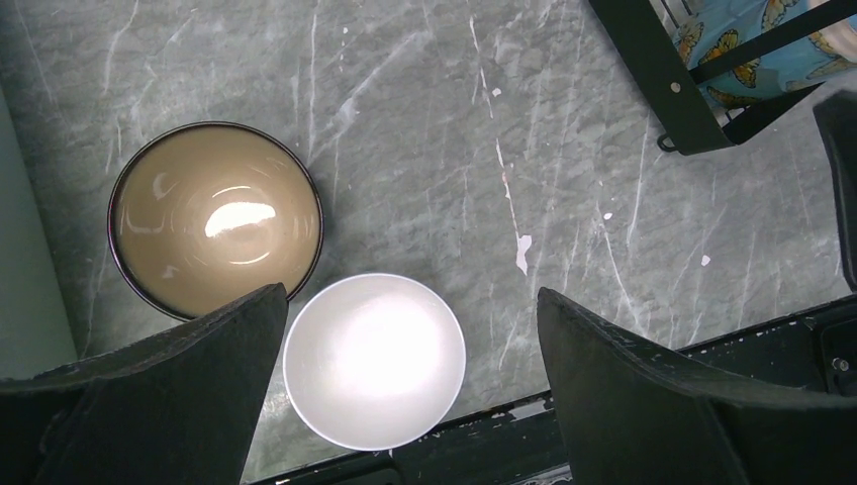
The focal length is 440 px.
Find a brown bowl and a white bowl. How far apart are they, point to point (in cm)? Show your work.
Brown bowl: at (215, 219), depth ≈ 30.7 cm
White bowl: at (373, 354), depth ≈ 33.2 cm
Difference across the image ≈ 14.8 cm
Depth difference = 33.2 − 30.7 = 2.5 cm
Straight-line distance = √(difference across the image² + depth difference²) = √(14.8² + 2.5²) = 15.0 cm
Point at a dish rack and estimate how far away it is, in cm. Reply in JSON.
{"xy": [697, 133], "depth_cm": 33.7}
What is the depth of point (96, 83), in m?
0.31
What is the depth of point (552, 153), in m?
0.37
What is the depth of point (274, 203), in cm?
31.3
